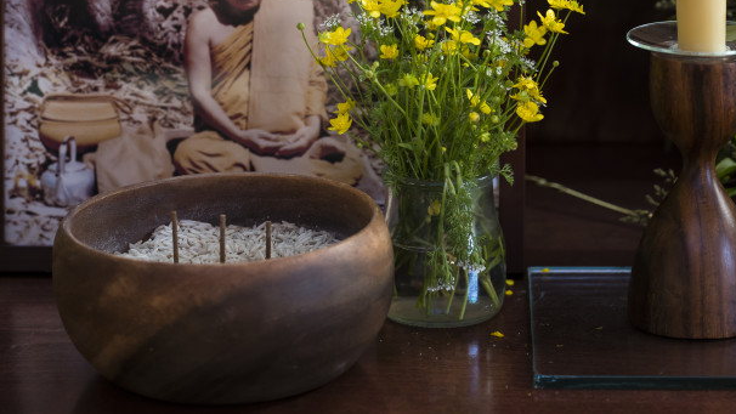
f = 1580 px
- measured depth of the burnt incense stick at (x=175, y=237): 36 inches
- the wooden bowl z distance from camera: 32 inches
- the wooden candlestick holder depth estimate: 36 inches
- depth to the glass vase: 37 inches
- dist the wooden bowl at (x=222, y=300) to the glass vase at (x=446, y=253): 7 inches
